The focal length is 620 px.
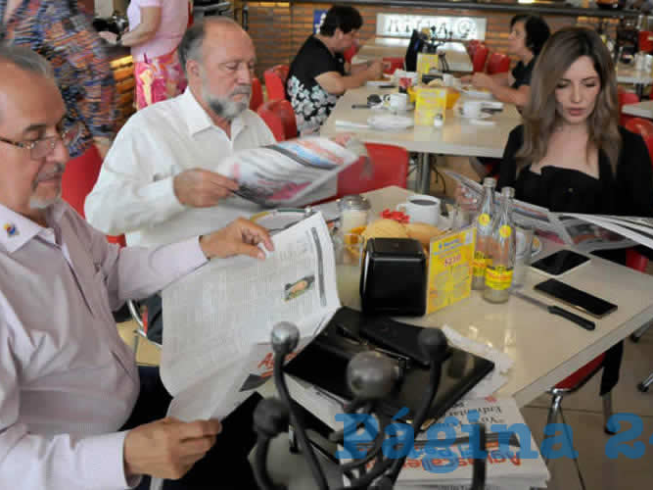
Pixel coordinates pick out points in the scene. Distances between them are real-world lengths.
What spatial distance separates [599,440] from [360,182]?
131cm

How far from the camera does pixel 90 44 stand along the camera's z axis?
8.20 ft

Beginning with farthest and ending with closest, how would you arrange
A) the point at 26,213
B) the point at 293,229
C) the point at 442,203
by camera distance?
the point at 442,203 > the point at 293,229 > the point at 26,213

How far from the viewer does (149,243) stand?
6.56 feet

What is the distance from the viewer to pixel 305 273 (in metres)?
1.38

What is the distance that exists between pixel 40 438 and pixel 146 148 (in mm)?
1153

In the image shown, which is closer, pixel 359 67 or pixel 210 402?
pixel 210 402

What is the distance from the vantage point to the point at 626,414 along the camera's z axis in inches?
98.6

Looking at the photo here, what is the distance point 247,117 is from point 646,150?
4.63 ft

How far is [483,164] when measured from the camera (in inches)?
146

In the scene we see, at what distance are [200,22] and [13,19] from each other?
2.32ft

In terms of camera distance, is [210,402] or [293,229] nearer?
[210,402]

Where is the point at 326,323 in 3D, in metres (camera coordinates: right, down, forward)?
(0.00, 0.16, 1.27)

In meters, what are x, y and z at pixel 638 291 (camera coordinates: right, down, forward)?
(0.79, 0.12, 1.62)

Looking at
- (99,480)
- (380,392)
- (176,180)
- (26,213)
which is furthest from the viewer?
(176,180)

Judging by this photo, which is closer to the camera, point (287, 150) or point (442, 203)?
point (287, 150)

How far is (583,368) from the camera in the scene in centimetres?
184

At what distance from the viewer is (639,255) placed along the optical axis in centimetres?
226

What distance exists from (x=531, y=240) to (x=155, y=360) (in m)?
1.72

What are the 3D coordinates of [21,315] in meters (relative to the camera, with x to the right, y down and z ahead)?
(-0.54, 0.12, 1.09)

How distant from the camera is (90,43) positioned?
8.20 feet

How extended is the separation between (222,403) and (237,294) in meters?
0.33

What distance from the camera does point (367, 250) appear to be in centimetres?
138
